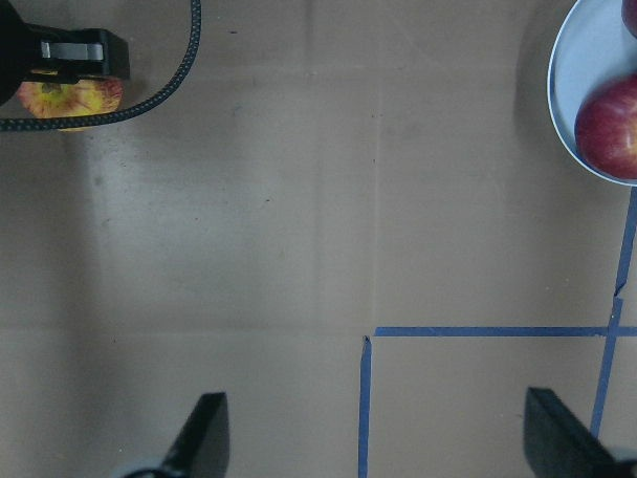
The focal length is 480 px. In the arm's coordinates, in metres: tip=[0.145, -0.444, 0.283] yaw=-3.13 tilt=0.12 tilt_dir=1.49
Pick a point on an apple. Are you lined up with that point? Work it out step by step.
Apple: pixel (622, 122)
Where the gripper would land: (355, 226)
Error right in the image ≈ 0.191 m
Error up in the image ≈ 0.090 m
Image right, in the arm's axes = (cos(yaw), sin(yaw)) = (cos(-3.13), sin(-3.13)) = (-1.000, -0.012)
Image up, in the arm's axes = (-sin(yaw), cos(yaw)) = (0.012, -1.000)
Move = error right × image right + error up × image up = 0.191 × (-1.000, -0.012) + 0.090 × (0.012, -1.000) = (-0.190, -0.092) m
New position = tip + move = (0.145, -0.444) + (-0.190, -0.092) = (-0.045, -0.536) m
Length of the move = √((-0.190)² + (-0.092)²) = 0.211 m
Lined up (within 0.02 m)? 0.211 ≥ 0.02, so no
